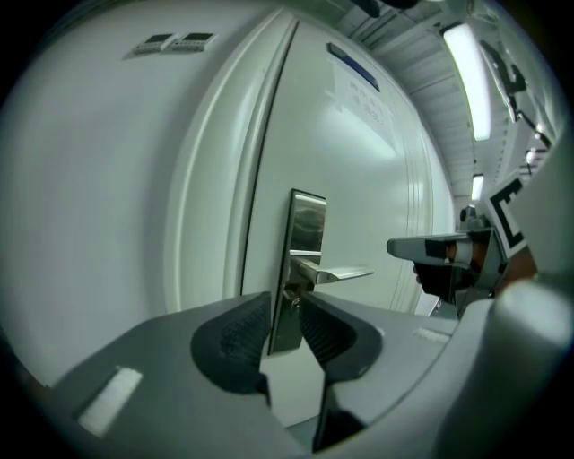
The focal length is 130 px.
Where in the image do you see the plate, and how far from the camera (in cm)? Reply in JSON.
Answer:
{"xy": [307, 236], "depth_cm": 21.9}

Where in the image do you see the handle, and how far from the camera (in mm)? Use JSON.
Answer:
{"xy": [343, 274], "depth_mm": 184}

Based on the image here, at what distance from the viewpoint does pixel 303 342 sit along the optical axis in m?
0.241

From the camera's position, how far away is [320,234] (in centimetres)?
23.0

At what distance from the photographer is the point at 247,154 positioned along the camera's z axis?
7.14 inches

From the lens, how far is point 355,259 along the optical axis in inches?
11.27

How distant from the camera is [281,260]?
0.211 metres

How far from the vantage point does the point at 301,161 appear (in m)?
0.218

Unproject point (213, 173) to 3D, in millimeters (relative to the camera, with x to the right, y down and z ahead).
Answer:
(-92, -71, 154)

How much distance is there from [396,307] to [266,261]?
0.637m

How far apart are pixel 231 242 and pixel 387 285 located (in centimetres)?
49.1

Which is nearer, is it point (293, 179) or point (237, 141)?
point (237, 141)

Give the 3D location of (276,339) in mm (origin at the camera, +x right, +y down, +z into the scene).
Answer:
(-17, 202, 207)

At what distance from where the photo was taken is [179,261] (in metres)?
0.138

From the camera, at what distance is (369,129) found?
301mm

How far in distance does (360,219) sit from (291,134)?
0.741ft

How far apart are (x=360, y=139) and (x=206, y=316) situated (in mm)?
423

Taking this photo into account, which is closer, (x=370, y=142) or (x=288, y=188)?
(x=288, y=188)

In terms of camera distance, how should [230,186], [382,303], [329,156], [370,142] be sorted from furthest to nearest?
[382,303] > [370,142] > [329,156] > [230,186]

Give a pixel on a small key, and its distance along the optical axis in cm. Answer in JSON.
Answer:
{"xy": [293, 303], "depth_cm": 21.5}
